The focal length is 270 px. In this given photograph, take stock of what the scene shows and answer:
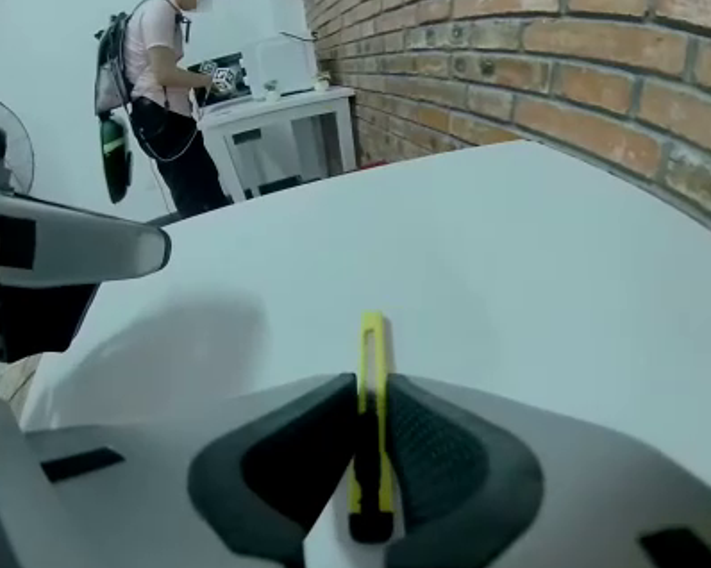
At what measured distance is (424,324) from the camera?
5.83 inches

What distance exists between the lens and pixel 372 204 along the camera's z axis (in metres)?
0.242

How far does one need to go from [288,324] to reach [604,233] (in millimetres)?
258

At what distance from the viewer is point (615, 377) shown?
0.101 metres

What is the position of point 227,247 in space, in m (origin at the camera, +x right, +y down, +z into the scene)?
(-0.112, -0.030, 0.224)

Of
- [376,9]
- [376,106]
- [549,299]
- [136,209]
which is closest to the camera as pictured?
[549,299]

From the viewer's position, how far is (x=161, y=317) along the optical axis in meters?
0.178

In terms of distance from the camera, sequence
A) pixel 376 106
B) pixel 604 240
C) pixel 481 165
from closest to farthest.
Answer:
1. pixel 604 240
2. pixel 481 165
3. pixel 376 106

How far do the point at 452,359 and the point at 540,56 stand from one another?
1.376 feet

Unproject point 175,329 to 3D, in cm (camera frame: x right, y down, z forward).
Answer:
(-12.3, 3.4, 16.9)

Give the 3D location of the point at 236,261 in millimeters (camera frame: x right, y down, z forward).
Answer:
(-96, -16, 209)

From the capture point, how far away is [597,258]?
0.508 ft

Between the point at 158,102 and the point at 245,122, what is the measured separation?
0.390m

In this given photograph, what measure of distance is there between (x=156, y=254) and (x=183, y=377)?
0.073 metres

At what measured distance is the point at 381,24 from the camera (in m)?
0.539

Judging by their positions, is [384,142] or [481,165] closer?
[481,165]

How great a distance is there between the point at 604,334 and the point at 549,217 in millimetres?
121

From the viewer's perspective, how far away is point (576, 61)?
200 millimetres

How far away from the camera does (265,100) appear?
0.909m

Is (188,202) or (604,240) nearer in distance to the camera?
(604,240)

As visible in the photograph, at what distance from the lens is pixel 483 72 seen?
1.131ft

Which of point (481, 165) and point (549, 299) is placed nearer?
point (549, 299)

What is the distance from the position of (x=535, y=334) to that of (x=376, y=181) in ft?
0.706
